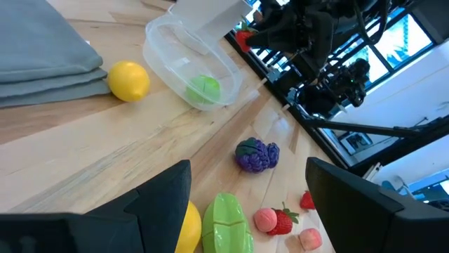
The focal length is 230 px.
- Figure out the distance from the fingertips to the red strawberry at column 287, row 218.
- 0.235 m
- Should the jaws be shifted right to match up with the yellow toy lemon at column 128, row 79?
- No
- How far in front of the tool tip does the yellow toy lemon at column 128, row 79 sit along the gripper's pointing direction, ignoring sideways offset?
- 0.147 m
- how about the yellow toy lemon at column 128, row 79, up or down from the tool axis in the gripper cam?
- Up
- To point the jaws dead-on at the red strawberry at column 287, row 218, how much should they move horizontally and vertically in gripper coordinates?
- 0.073 m right and 0.164 m down
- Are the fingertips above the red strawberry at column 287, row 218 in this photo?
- Yes
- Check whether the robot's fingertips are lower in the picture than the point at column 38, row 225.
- No
